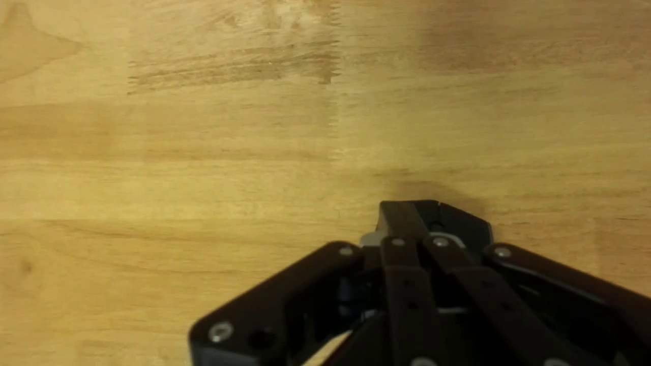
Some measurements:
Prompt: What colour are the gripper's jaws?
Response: Black.

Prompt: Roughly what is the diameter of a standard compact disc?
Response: About 12 cm.

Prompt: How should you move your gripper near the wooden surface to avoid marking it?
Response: Slowly, without scraping it.

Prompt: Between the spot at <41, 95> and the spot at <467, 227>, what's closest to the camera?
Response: The closer one is the spot at <467, 227>.

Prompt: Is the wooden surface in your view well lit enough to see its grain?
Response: Yes, the light is good enough to make out the wood grain.

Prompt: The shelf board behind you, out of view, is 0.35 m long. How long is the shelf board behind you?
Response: The shelf board is 0.35 m long.

